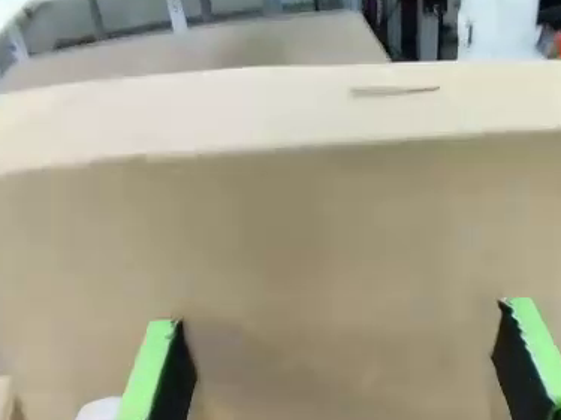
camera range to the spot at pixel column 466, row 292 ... 13.3 cm
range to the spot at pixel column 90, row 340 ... 13.5 cm
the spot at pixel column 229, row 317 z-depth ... 13.3 cm
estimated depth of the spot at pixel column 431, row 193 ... 12.5 cm
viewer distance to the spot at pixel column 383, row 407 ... 14.1 cm
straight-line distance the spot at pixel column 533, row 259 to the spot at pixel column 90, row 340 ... 11.8 cm
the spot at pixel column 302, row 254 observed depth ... 12.8 cm
